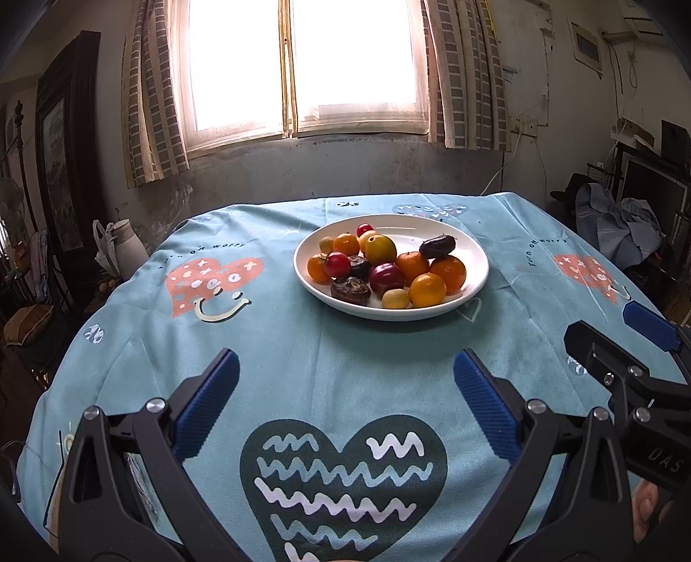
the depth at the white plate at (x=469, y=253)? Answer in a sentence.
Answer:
The distance between the lens and the white plate at (x=469, y=253) is 35.2 cm.
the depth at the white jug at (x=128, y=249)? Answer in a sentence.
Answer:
The distance between the lens and the white jug at (x=128, y=249) is 70.5 cm.
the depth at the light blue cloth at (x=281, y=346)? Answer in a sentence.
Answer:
The distance between the lens and the light blue cloth at (x=281, y=346) is 25.6 cm.
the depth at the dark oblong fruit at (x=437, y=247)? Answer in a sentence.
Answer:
The distance between the lens and the dark oblong fruit at (x=437, y=247) is 28.1 cm.
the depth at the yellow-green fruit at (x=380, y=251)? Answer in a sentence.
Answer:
The distance between the lens and the yellow-green fruit at (x=380, y=251) is 31.3 cm.
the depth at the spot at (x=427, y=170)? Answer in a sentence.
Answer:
The distance between the lens and the spot at (x=427, y=170) is 104.0 cm.
